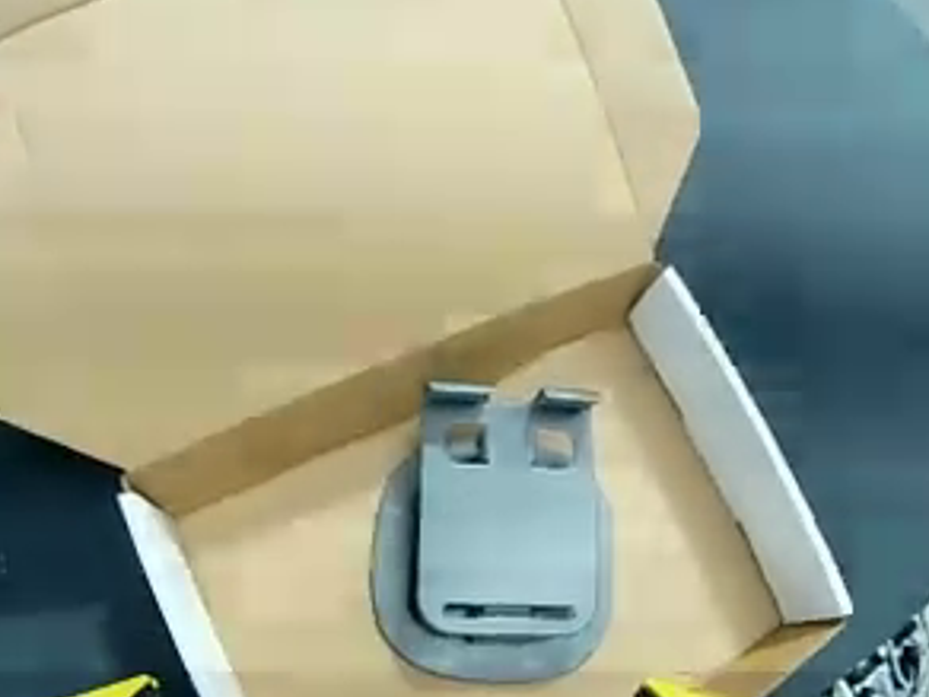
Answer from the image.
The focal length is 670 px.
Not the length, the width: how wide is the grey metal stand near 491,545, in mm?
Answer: 76
